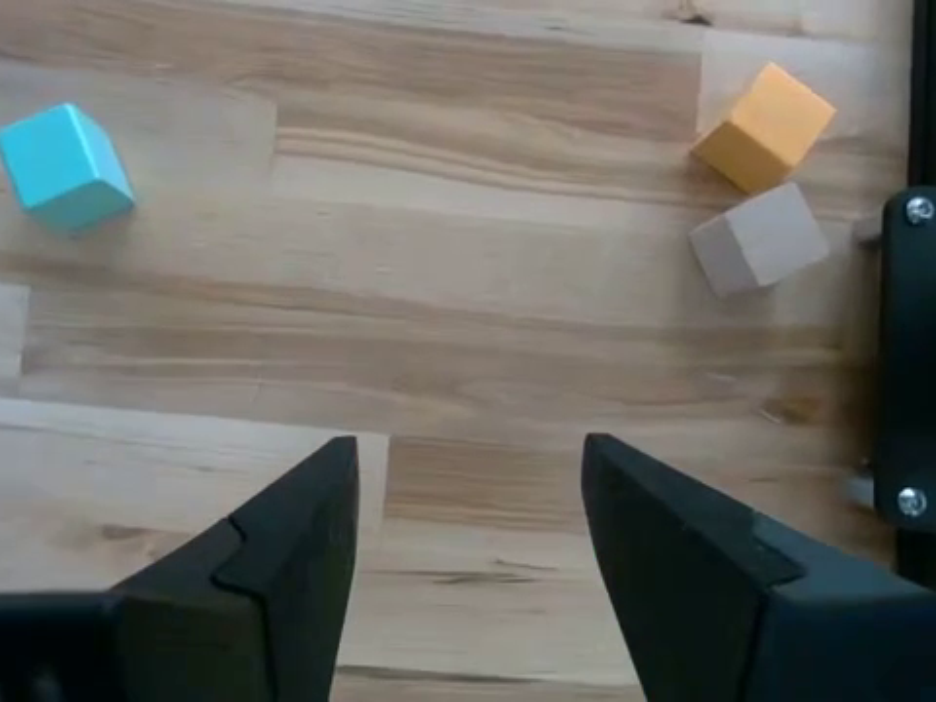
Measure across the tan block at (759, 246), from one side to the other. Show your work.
Real size ≈ 3.1 cm
Edges: (739, 205), (777, 282)
Size in the image = √((777 − 739)² + (282 − 205)²) = 86 px
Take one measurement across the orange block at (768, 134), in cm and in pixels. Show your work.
Real size ≈ 3.2 cm
Edges: (731, 106), (802, 160)
Size in the image = √((802 − 731)² + (160 − 106)²) = 89 px
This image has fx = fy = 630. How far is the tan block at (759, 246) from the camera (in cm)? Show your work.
Distance = focal length × real size / size in the image = 630 × 3.1 / 86 = 22.7 cm
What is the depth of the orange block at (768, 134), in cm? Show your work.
Distance = focal length × real size / size in the image = 630 × 3.2 / 89 = 22.7 cm
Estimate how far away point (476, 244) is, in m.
0.252
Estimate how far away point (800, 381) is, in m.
0.252
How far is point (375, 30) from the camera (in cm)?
25.6
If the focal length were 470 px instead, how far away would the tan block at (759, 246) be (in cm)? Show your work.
Distance = focal length × real size / size in the image = 470 × 3.1 / 86 = 16.9 cm
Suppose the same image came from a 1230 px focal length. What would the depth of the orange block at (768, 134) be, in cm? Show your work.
Distance = focal length × real size / size in the image = 1230 × 3.2 / 89 = 44.2 cm
